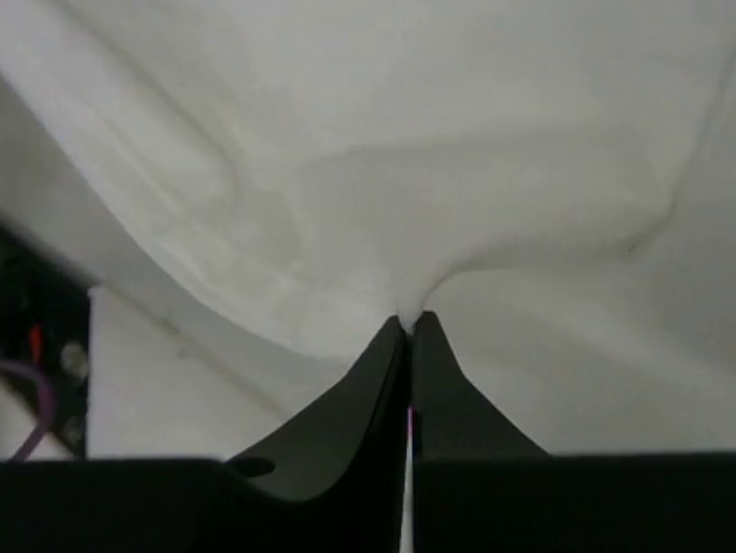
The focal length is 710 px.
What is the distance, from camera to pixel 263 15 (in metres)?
0.30

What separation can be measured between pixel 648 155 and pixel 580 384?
0.235ft

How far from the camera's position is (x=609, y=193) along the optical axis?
19.6 centimetres

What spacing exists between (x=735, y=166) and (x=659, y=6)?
0.05 m

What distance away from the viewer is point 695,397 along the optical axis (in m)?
0.19

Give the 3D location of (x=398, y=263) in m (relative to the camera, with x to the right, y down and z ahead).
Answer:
(0.011, -0.005, 0.254)

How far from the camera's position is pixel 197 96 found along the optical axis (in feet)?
1.07

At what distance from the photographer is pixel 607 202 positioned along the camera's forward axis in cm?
19.6

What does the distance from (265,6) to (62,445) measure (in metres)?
0.32

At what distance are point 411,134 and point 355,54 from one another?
0.04 metres

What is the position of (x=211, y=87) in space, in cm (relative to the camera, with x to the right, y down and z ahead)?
(-7.0, -8.6, 32.3)

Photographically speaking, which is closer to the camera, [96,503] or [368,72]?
[96,503]

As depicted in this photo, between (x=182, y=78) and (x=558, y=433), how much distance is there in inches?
9.12

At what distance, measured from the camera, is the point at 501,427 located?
88mm

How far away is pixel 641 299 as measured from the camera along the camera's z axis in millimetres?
195

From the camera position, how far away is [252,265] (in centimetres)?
29.4

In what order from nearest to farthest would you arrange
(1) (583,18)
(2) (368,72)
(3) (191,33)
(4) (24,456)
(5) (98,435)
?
(1) (583,18) < (2) (368,72) < (3) (191,33) < (5) (98,435) < (4) (24,456)

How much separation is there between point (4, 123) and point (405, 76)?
0.39 m

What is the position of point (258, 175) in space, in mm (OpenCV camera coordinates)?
(-46, -43, 302)

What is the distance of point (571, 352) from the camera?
21.3cm

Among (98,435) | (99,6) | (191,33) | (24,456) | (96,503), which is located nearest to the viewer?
(96,503)

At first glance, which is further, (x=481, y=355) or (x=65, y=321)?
(x=65, y=321)

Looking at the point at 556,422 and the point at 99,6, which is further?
the point at 99,6
